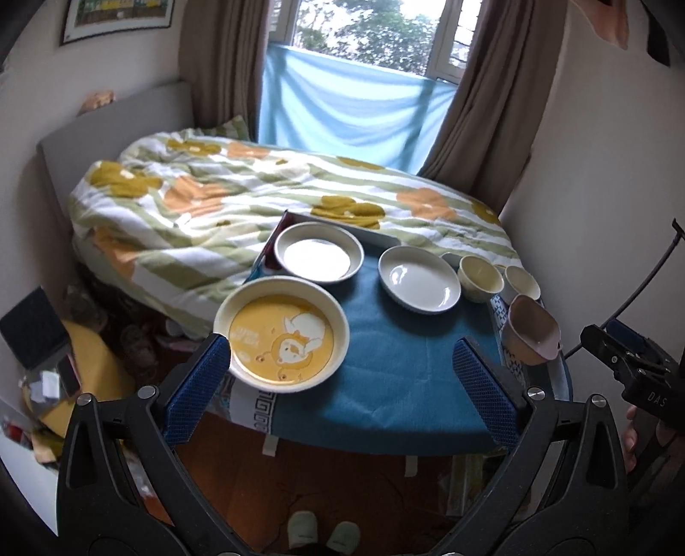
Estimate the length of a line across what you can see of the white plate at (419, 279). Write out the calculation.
Physical span ≈ 17.9 cm
Edges: (378, 260), (459, 300)
Span in pixels = √((459 − 378)² + (300 − 260)²) = 90 px
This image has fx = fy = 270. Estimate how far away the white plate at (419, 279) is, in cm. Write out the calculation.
Distance from the camera = focal length × physical span / span in pixels = 270 × 17.9 / 90 = 53.7 cm
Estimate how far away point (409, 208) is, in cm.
111.9
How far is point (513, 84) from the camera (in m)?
0.98
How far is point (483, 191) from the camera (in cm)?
145.5
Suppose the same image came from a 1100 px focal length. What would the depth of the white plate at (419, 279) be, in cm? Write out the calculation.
Distance from the camera = focal length × physical span / span in pixels = 1100 × 17.9 / 90 = 218.8 cm
